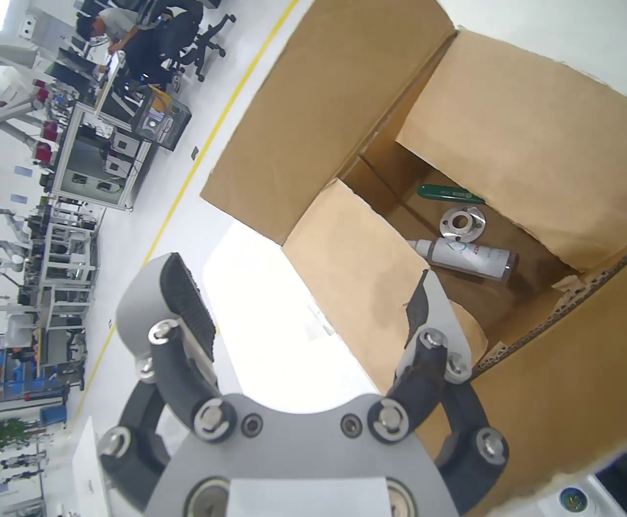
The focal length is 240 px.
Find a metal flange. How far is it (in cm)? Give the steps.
Pixel: (461, 222)
Opposite edges: (458, 241), (466, 205)
Size in the image = sqrt((466 - 458)^2 + (241 - 205)^2) = 37 px
True size ≈ 5.4 cm
Depth = focal length * true size / size in the image = 240 * 5.4 / 37 = 35.0 cm
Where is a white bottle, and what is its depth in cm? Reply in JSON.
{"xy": [465, 255], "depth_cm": 30.3}
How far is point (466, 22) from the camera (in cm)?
34.9
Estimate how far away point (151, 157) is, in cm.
284.7
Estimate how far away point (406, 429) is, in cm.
5.6
